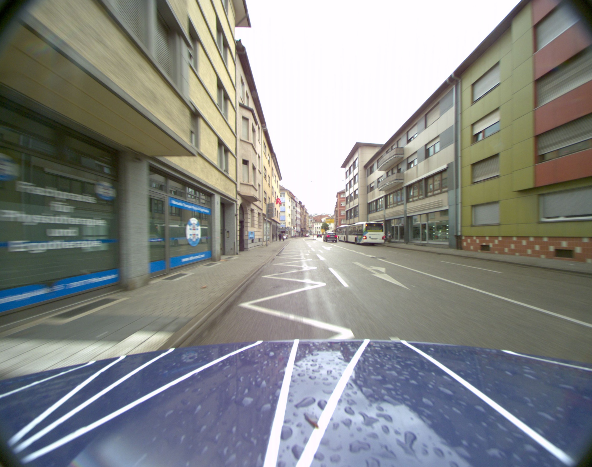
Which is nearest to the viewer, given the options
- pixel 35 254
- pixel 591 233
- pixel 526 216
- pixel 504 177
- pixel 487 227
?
pixel 35 254

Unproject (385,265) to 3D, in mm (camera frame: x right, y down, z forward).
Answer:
(4170, 1395, 9820)

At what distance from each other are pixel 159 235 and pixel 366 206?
36408mm

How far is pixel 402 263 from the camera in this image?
10386 millimetres

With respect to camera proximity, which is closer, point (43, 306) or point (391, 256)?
point (43, 306)

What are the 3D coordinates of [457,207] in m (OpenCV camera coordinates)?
(12.78, -2.29, 16.57)

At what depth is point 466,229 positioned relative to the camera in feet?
51.9

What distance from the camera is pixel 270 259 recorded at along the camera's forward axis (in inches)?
526

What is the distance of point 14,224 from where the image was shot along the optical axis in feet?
10.4

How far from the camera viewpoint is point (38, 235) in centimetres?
348

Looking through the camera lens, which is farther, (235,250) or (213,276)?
(235,250)

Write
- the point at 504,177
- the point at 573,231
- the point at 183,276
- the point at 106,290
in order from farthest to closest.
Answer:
1. the point at 504,177
2. the point at 573,231
3. the point at 183,276
4. the point at 106,290

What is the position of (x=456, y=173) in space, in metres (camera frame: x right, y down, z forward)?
(12.73, -4.94, 16.58)

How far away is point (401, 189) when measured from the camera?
1027 inches

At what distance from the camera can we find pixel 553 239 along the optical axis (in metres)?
10.4

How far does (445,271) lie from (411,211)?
677 inches

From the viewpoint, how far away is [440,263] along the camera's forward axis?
10861 mm

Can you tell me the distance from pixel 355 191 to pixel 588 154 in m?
34.4

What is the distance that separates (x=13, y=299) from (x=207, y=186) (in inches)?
271

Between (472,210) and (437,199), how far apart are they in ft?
13.2

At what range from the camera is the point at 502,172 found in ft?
42.5

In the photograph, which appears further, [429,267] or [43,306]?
[429,267]

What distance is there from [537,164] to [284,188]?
56.0 metres
